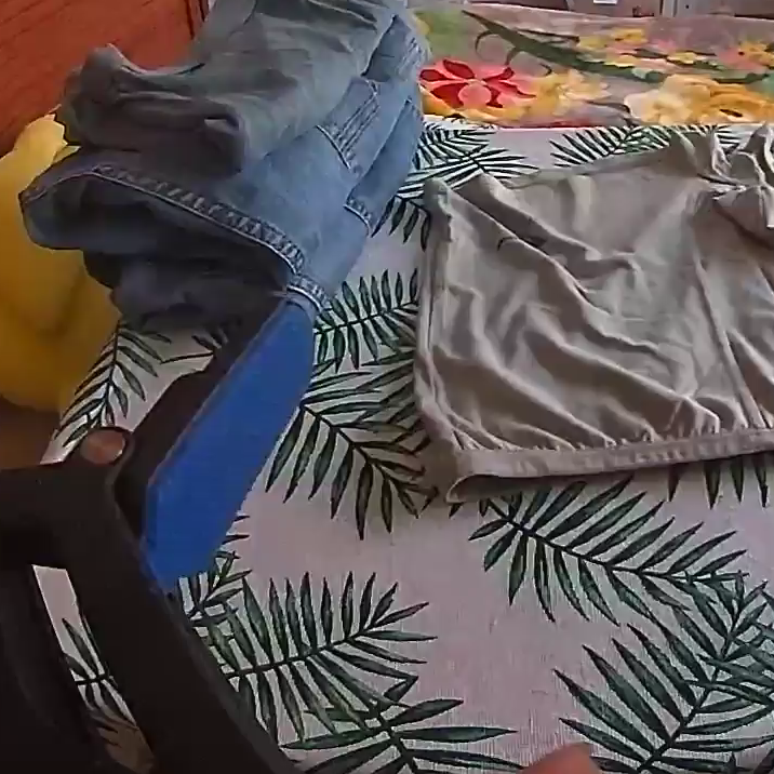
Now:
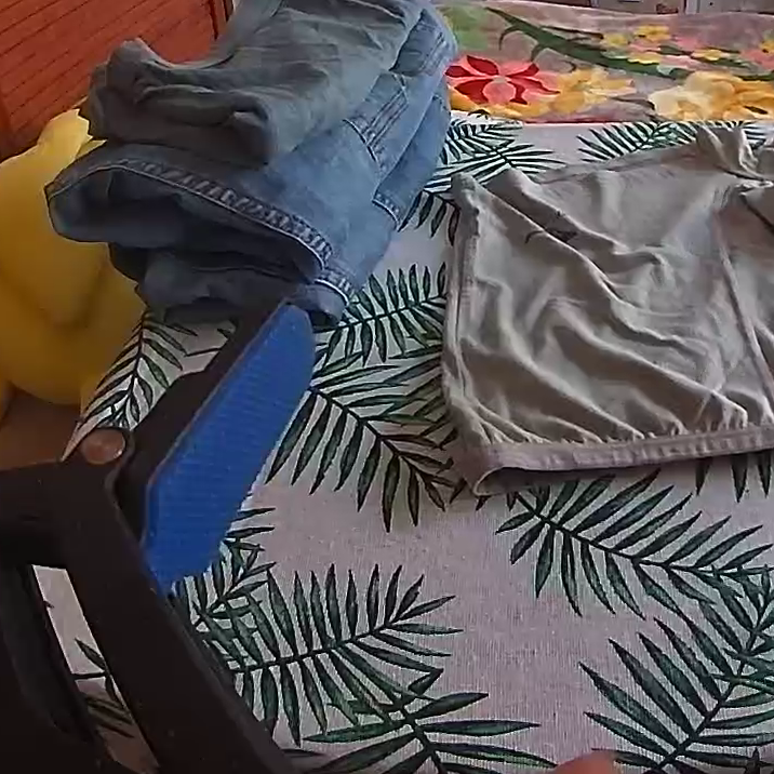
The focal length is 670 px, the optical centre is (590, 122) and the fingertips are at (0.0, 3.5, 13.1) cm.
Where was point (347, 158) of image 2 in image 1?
[319, 164]
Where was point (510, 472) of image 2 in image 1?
[482, 480]
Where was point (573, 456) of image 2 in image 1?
[545, 463]
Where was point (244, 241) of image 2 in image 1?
[217, 248]
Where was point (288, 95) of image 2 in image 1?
[259, 101]
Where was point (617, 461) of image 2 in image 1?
[590, 467]
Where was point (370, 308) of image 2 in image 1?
[342, 315]
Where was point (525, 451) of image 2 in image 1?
[498, 458]
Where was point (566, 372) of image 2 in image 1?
[539, 379]
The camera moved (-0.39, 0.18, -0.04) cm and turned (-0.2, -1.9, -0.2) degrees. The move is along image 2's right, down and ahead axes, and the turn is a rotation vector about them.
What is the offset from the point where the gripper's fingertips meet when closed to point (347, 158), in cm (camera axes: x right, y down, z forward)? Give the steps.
Match in image 1: (319, 164)
Lens distortion: too large to triangulate
Depth: about 34.3 cm
Right of the camera: about -13.1 cm
Down from the camera: about 1.9 cm
Offset = (right, down, depth) - fingertips = (-13.1, 1.9, 34.3) - (0.0, 3.5, 13.1) = (-13.1, -1.6, 21.2) cm
Between the fingers? no
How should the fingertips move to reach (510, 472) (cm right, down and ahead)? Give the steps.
Match in image 1: (482, 480)
Lens distortion: too large to triangulate
Depth: about 25.9 cm
Right of the camera: about -3.5 cm
Down from the camera: about 15.1 cm
Offset = (right, down, depth) - fingertips = (-3.5, 15.1, 25.9) - (0.0, 3.5, 13.1) = (-3.5, 11.6, 12.8) cm
Between the fingers? no
